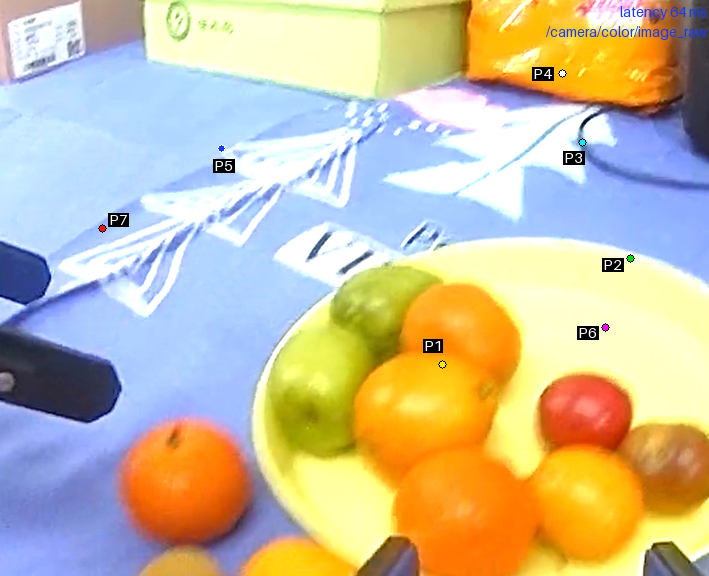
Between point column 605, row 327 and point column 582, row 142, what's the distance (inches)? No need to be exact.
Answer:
Best guess: 7 inches.
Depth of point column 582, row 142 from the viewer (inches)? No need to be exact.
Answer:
The depth is 17 inches.
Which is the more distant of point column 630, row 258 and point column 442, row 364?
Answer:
My answer is point column 630, row 258.
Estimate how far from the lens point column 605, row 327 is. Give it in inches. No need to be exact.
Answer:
About 12 inches.
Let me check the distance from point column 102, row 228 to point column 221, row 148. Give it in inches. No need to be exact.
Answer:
Approximately 4 inches.
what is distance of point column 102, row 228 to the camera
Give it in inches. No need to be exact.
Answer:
Close to 16 inches.
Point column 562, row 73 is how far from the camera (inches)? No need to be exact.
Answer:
I'd say 19 inches.
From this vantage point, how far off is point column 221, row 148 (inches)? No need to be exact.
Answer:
About 19 inches from the camera.
